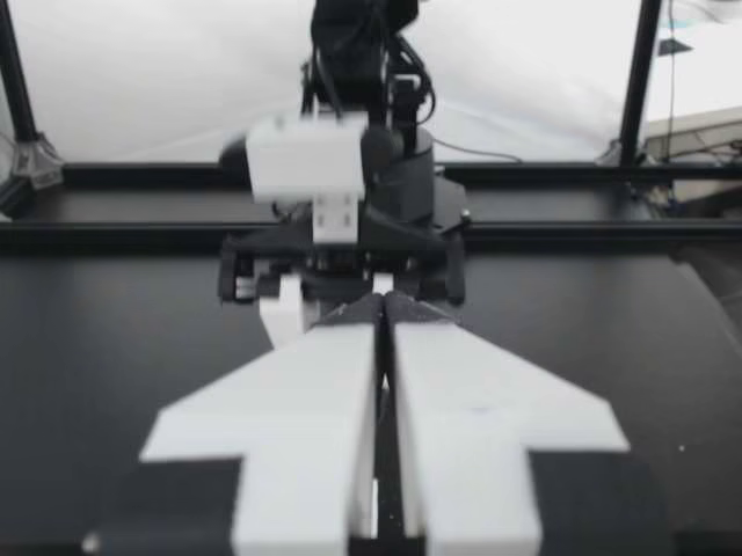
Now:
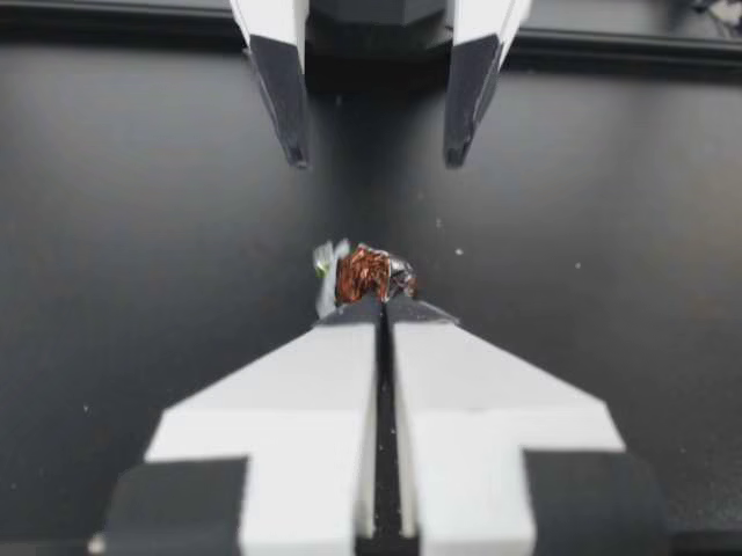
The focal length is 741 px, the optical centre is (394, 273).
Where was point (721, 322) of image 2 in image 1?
[656, 429]
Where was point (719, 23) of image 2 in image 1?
[652, 208]
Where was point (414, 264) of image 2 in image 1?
hidden
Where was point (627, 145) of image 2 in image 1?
[582, 304]
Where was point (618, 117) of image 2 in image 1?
[574, 284]
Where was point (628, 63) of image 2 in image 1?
[581, 243]
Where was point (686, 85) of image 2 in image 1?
[627, 257]
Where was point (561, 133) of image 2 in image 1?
[530, 299]
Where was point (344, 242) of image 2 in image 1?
hidden
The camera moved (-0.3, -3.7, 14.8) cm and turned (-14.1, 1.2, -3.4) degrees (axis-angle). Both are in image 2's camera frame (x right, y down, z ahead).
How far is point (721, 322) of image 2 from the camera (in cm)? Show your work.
Match in image 1: (656, 429)
Lens distortion: small
Without the rotation = (656, 429) rotated by (14.1, -1.2, 3.4) degrees = (629, 258)
Parallax in x = 629 - 721 = -92 px
Pixels from centre = 629 - 394 = 235 px
Depth = (focal length * move right - pixels from centre * move ahead) / parallax = (741 * (-0.3) - 235 * 14.8) / (-92) = (-222.3 - 3478) / (-92) = -3700.3 / (-92) = 40.2 cm
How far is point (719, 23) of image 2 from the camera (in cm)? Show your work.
Match in image 1: (652, 208)
Lens distortion: small
Without the rotation = (652, 208) rotated by (14.1, -1.2, 3.4) degrees = (657, 34)
Parallax in x = 657 - 719 = -62 px
Pixels from centre = 657 - 394 = 263 px
Depth = (focal length * move right - pixels from centre * move ahead) / parallax = (741 * (-0.3) - 263 * 14.8) / (-62) = (-222.3 - 3892.4) / (-62) = -4114.7 / (-62) = 66.4 cm
